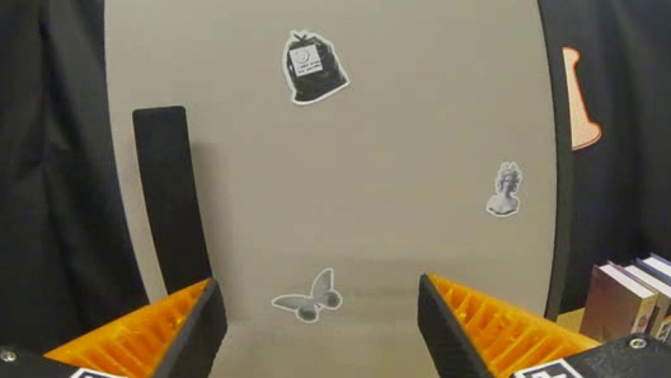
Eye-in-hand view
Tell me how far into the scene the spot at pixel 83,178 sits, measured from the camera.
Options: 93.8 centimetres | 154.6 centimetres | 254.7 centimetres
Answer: 93.8 centimetres
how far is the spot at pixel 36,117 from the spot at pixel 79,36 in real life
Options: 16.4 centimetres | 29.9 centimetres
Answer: 29.9 centimetres
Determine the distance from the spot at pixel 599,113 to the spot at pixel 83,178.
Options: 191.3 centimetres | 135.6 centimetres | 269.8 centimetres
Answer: 135.6 centimetres
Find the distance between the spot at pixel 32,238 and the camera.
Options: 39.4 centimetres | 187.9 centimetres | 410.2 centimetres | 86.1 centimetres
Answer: 86.1 centimetres
